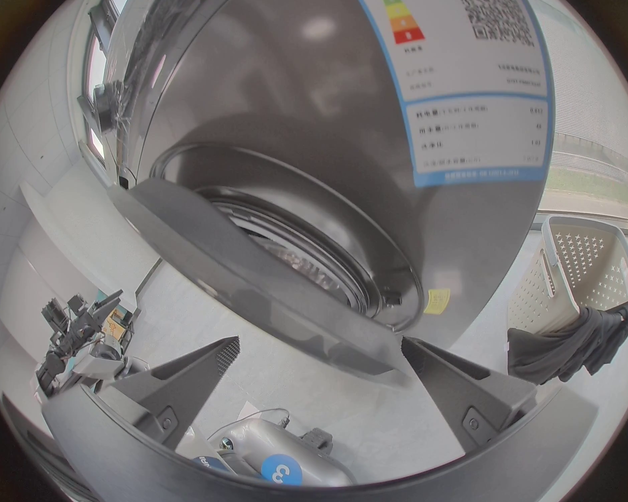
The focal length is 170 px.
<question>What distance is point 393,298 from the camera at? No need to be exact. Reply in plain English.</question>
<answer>Close to 164 mm.</answer>
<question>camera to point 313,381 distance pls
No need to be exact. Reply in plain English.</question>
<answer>Close to 532 mm.</answer>
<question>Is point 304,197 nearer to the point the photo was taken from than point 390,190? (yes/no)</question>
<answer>No.</answer>
